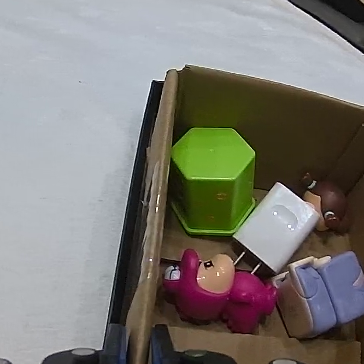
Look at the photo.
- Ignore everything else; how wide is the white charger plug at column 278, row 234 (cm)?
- 3.8 cm
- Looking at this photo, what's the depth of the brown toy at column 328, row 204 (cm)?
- 26.1 cm
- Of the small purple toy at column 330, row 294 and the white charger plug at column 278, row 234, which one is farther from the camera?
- the white charger plug
